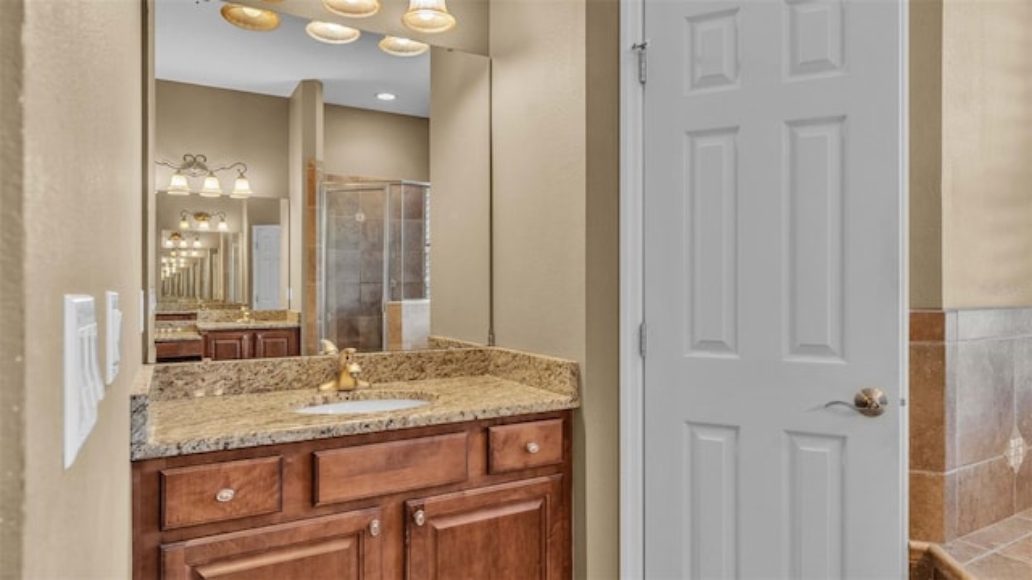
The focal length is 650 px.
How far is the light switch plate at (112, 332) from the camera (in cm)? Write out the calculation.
Endpoints: (112, 291), (111, 384)
Real span ≈ 11.5 cm
Span in pixels = √((112 − 111)² + (384 − 291)²) = 93 px
Depth = focal length × real span ÷ span in pixels = 650 × 11.5 ÷ 93 = 80.4 cm
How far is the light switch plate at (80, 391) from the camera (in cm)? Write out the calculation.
Endpoints: (75, 294), (74, 463)
Real span ≈ 13.0 cm
Span in pixels = √((75 − 74)² + (463 − 294)²) = 169 px
Depth = focal length × real span ÷ span in pixels = 650 × 13.0 ÷ 169 = 50.0 cm
